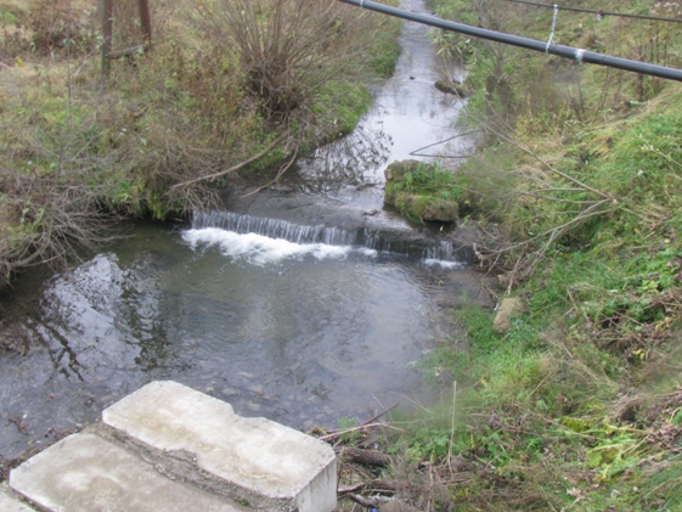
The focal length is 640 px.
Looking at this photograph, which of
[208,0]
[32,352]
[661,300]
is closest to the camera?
[661,300]

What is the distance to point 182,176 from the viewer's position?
1041cm

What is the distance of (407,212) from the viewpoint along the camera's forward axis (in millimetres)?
10522

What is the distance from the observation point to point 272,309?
27.8ft

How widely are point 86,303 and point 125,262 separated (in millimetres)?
1124

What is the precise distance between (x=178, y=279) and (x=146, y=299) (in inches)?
25.4

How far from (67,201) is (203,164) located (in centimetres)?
247

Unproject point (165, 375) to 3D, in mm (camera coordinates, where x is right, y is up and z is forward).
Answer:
(-1962, -1334, 7175)

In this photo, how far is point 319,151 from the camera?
13.4m

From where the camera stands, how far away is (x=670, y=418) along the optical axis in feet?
15.3

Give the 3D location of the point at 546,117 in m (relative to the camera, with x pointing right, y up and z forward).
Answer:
(3.45, 2.33, 10.78)

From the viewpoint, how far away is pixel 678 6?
12495 millimetres

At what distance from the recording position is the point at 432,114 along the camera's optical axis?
50.6 ft

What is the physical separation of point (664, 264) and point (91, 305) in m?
6.81

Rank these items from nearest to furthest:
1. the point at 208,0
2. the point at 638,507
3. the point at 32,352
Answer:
1. the point at 638,507
2. the point at 32,352
3. the point at 208,0

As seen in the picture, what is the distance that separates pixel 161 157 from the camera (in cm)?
1012

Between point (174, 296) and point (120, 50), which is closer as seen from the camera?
point (174, 296)

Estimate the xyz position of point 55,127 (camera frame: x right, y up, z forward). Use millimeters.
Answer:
(-4367, 1970, 9705)

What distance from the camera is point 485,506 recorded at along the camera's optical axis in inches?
186

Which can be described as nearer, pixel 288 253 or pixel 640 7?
pixel 288 253

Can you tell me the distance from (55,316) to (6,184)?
2.24 meters

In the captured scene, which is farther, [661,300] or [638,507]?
[661,300]

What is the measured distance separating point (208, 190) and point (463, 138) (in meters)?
5.70
